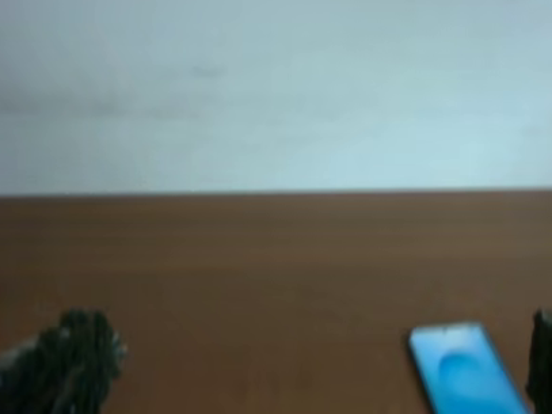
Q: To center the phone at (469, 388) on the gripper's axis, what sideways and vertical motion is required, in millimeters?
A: Right by 118 millimeters / down by 248 millimeters
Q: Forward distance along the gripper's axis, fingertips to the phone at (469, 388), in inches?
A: 7.3 inches
